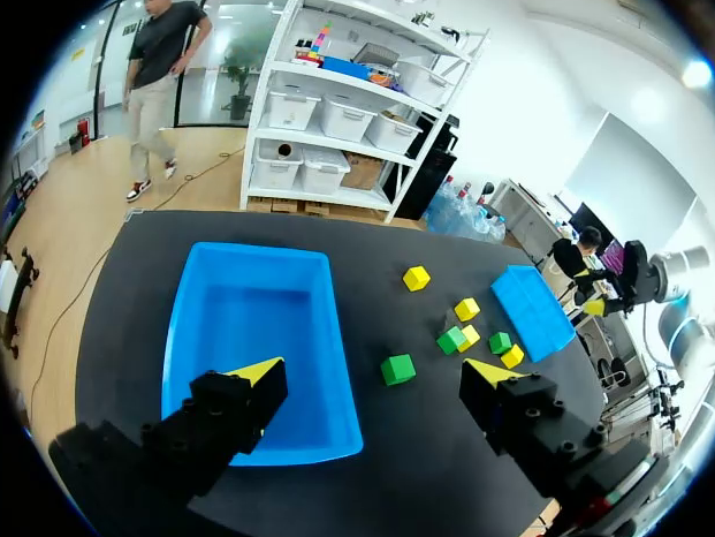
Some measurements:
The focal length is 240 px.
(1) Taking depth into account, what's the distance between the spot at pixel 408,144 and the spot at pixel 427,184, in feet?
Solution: 1.5 feet
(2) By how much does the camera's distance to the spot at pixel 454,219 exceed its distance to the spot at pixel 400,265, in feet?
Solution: 4.4 feet
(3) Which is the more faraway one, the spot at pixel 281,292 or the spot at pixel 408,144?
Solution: the spot at pixel 408,144
